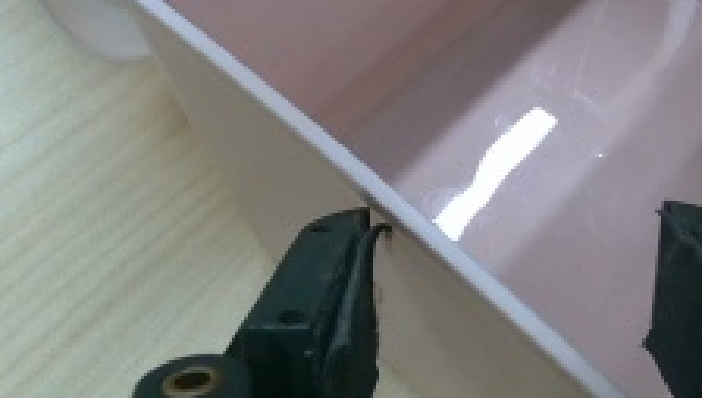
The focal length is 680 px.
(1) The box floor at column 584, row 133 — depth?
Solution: around 9.4 inches
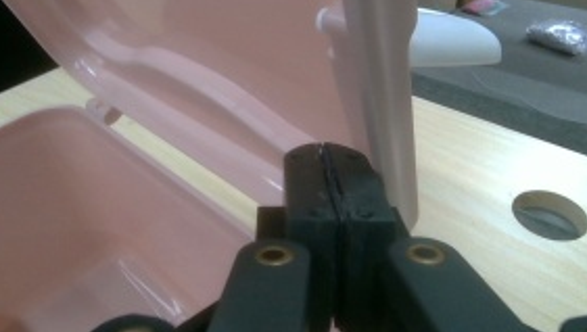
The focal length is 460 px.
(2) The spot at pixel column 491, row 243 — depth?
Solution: around 12.5 inches
